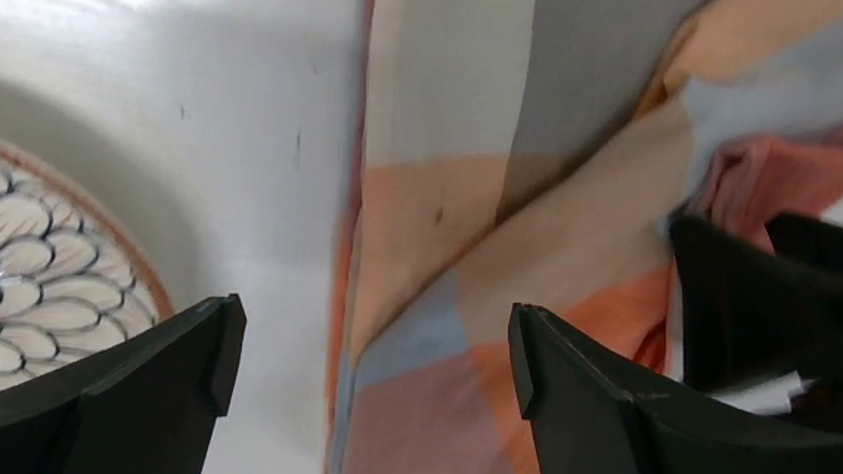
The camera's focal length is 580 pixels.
Input: Tell me the sideways distance I'd have to cover to line up with the cloth at pixel (x=515, y=180).
Output: Right 5.8cm
Input: In gripper-forward terms, how far away is the patterned plate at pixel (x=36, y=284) from the tips?
Output: 4.9cm
Input: find the forward offset of the cloth at pixel (x=515, y=180) from the fingertips along the gripper's axis
Output: 10.4cm
Input: Need the left-right offset of the patterned plate wrt the fingertips.
Output: Left 13.5cm
